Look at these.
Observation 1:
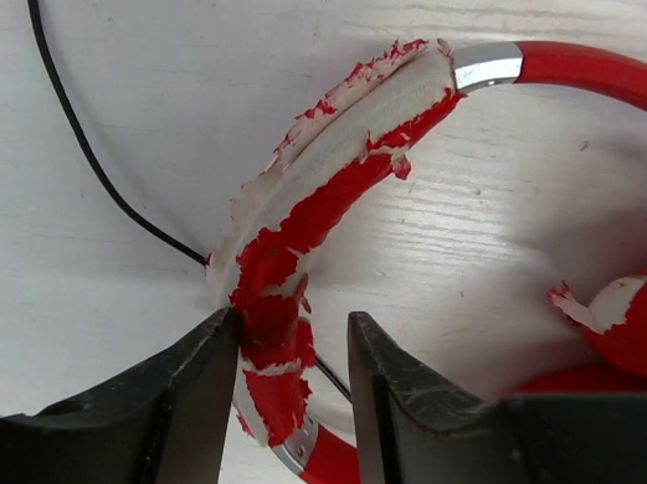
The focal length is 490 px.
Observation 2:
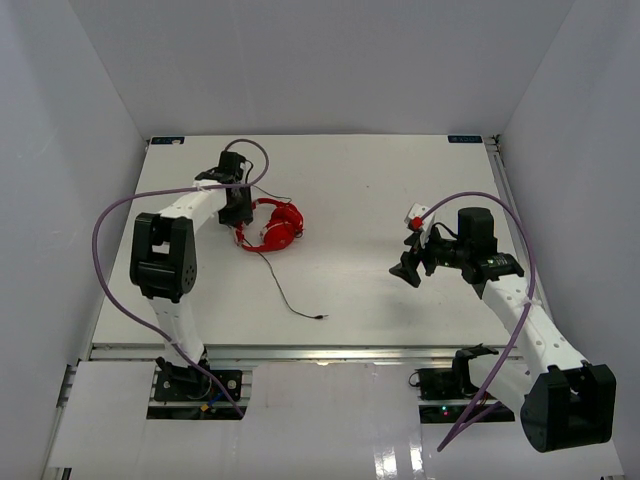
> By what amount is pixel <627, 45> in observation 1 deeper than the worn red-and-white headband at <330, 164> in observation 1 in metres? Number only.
0.026
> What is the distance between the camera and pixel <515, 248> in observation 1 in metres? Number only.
0.169
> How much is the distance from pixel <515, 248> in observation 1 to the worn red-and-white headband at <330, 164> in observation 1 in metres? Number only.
0.085
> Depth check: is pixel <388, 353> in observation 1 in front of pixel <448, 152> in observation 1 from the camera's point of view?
Yes
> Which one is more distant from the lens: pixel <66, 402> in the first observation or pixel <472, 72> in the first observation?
pixel <472, 72> in the first observation
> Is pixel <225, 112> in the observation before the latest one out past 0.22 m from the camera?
No
